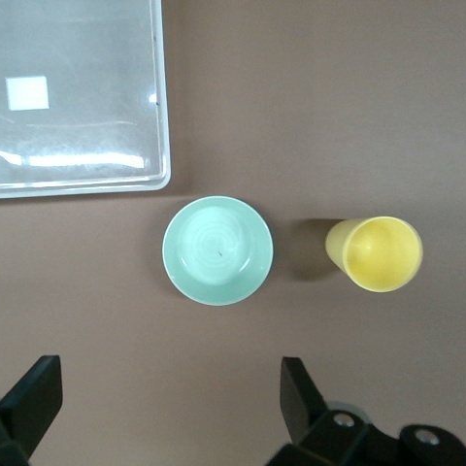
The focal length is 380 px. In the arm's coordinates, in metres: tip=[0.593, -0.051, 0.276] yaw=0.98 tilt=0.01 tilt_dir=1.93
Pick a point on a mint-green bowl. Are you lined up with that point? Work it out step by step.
Mint-green bowl: pixel (217, 243)
Spot straight below the gripper: (185, 270)
Gap right in the picture ≈ 0.040 m
Gap up in the picture ≈ 0.030 m
Picture right, in the arm's axes = (cos(yaw), sin(yaw)) = (cos(0.98), sin(0.98)) = (0.557, 0.830)
Picture up, in the arm's axes = (-sin(yaw), cos(yaw)) = (-0.830, 0.557)
Move = gap right × picture right + gap up × picture up = 0.040 × (0.557, 0.830) + 0.030 × (-0.830, 0.557) = (-0.003, 0.050) m
New position = tip + move = (0.593, -0.051) + (-0.003, 0.050) = (0.590, -0.001) m
Length of the move = √((-0.003)² + 0.050²) = 0.050 m
Lined up (within 0.02 m)? 0.050 ≥ 0.02, so no
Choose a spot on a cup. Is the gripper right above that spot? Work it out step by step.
Cup: pixel (378, 249)
Spot straight below the gripper: (185, 270)
Gap right in the picture ≈ 0.221 m
Gap up in the picture ≈ 0.021 m
Picture right, in the arm's axes = (cos(yaw), sin(yaw)) = (cos(0.98), sin(0.98)) = (0.557, 0.830)
Picture up, in the arm's axes = (-sin(yaw), cos(yaw)) = (-0.830, 0.557)
Move = gap right × picture right + gap up × picture up = 0.221 × (0.557, 0.830) + 0.021 × (-0.830, 0.557) = (0.106, 0.195) m
New position = tip + move = (0.593, -0.051) + (0.106, 0.195) = (0.699, 0.144) m
Length of the move = √(0.106² + 0.195²) = 0.222 m
Lined up (within 0.02 m)? 0.222 ≥ 0.02, so no
